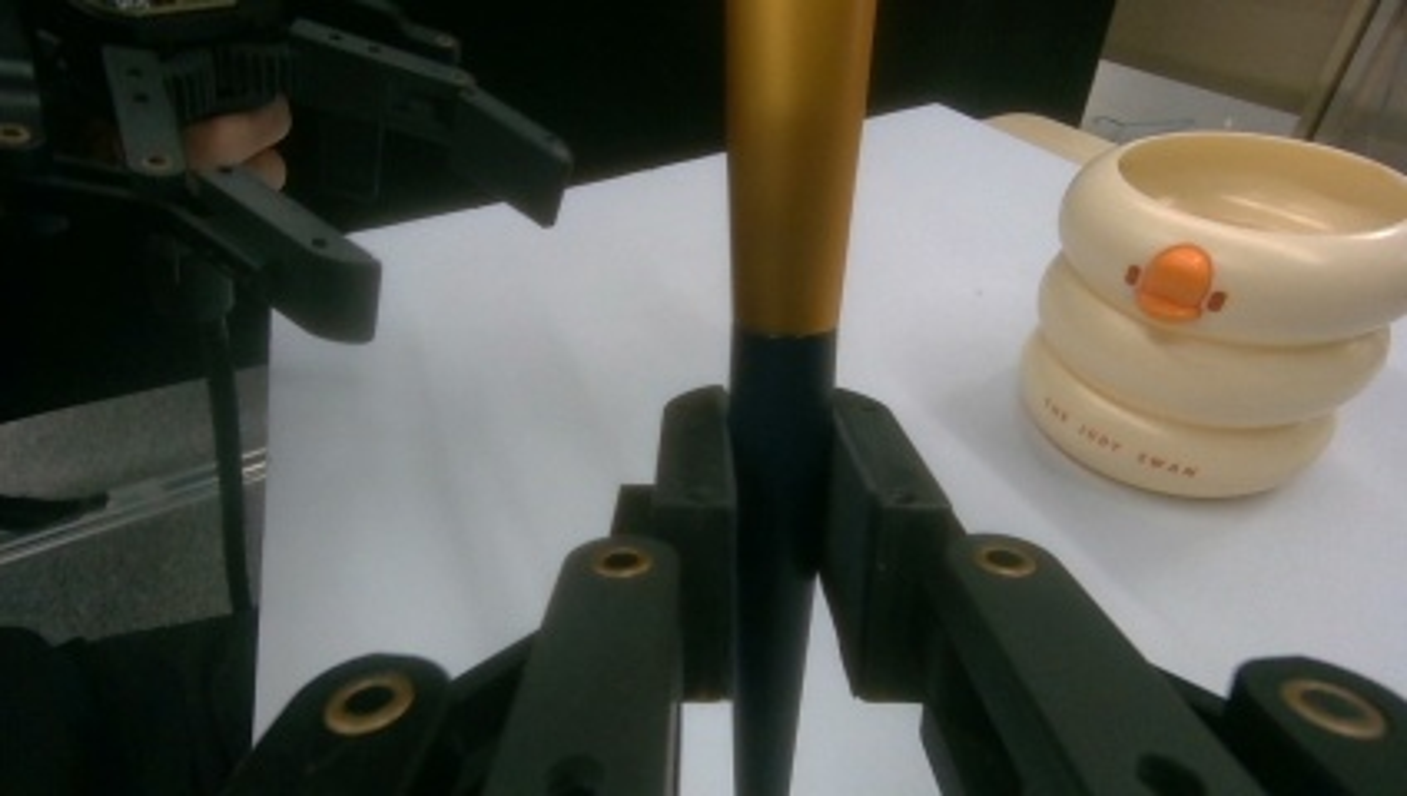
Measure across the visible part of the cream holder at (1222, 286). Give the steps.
Physical size ~ 12.8 cm
Opposite edges: (1173, 492), (1264, 138)
Apparent size = sqrt((1264 - 1173)**2 + (492 - 138)**2) = 366 px
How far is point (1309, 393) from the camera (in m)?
0.21
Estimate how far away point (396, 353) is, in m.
0.35
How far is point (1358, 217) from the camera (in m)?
0.23
